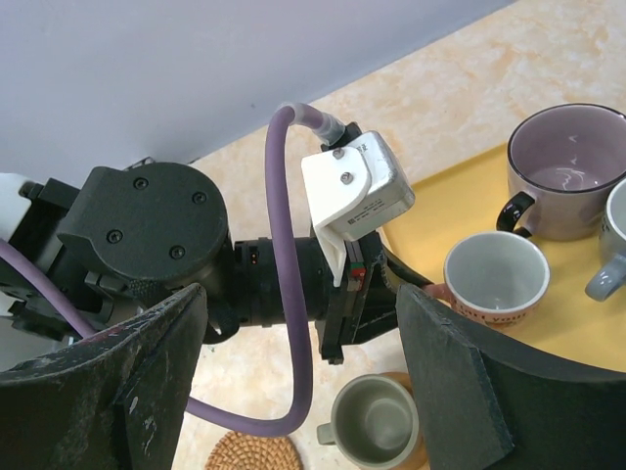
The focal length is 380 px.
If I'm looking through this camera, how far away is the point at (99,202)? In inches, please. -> Roughly 6.5 inches.
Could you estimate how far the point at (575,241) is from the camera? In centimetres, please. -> Around 34.4 centimetres.
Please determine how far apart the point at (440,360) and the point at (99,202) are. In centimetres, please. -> Somewhere around 14.9 centimetres.
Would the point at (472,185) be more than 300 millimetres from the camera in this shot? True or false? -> True
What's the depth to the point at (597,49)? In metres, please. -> Approximately 0.434 metres.
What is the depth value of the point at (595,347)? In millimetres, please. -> 301 millimetres.
